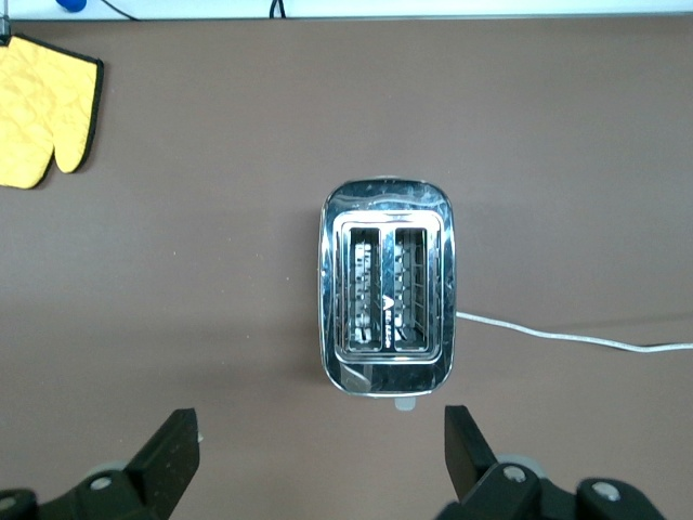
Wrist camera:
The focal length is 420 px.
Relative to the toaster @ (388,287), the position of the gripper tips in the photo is lower.
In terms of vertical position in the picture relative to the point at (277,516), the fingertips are further up.
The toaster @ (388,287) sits 32 centimeters from the gripper's fingertips.
